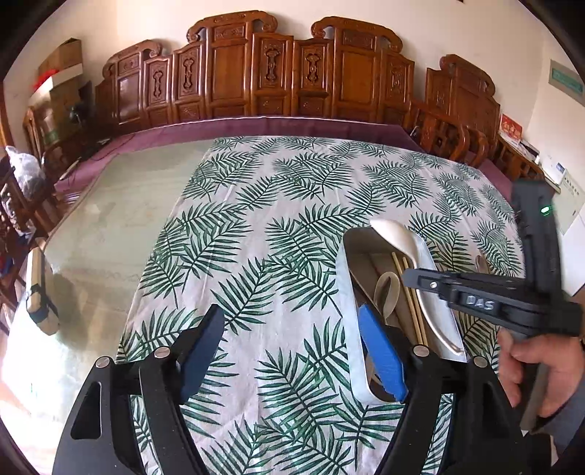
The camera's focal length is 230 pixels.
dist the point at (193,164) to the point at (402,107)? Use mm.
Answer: 1193
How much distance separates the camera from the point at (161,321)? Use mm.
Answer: 238
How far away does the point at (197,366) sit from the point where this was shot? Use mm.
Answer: 78
